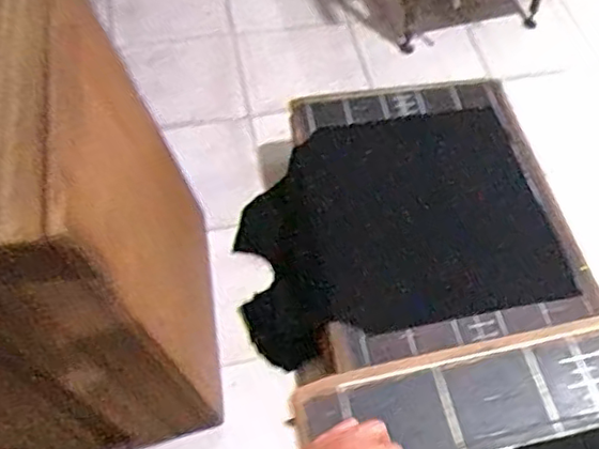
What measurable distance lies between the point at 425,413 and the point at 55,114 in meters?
0.665

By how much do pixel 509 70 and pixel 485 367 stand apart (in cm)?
186.1

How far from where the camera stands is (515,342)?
67.5 centimetres

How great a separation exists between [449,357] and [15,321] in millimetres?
660

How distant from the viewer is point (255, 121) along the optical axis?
6.873ft

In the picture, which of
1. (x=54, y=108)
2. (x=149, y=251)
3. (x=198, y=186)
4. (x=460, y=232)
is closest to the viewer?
(x=54, y=108)

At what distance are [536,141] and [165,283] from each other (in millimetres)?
1295

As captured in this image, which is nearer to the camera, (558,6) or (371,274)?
(371,274)

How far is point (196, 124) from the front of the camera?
6.909 feet

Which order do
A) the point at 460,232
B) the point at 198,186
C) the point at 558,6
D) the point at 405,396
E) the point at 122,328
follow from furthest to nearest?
the point at 558,6 → the point at 198,186 → the point at 460,232 → the point at 122,328 → the point at 405,396

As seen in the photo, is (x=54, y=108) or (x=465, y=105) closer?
(x=54, y=108)

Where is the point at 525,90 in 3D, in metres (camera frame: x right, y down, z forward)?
(0.761, -0.453, 2.134)

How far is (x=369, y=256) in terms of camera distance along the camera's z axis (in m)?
1.647

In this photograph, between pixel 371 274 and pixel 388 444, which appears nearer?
pixel 388 444

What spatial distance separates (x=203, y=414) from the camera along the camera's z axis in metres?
1.401

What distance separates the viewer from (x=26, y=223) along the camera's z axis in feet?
2.895

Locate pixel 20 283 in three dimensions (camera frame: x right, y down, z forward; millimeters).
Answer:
(-377, 82, 947)

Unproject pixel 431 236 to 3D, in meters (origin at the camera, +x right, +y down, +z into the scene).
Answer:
(0.337, 0.031, 1.635)

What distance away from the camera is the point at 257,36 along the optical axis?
7.789 ft

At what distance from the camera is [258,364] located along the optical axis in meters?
1.585

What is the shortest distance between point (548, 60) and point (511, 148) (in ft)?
2.528

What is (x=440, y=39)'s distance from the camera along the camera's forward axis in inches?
91.59

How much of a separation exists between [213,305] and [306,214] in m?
0.346
